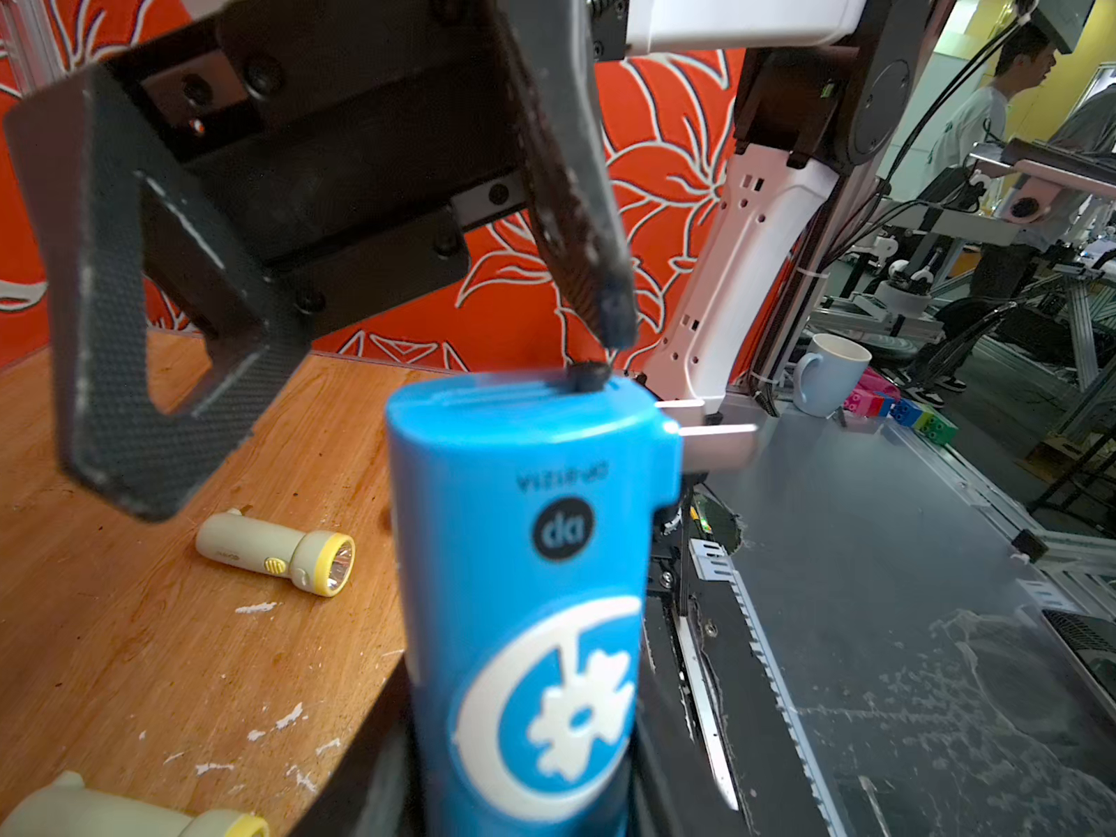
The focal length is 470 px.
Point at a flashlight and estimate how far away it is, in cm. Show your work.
Position in the image: (243, 542)
Edges: (199, 531), (351, 569)
Apparent span = sqrt((351 - 199)^2 + (569 - 531)^2) = 157 px
Physical span: about 12.4 cm
Distance from the camera = focal length * physical span / apparent span = 470 * 12.4 / 157 = 37.1 cm
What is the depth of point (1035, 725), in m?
0.37
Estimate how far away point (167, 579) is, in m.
0.37
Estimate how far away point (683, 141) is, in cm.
61.7
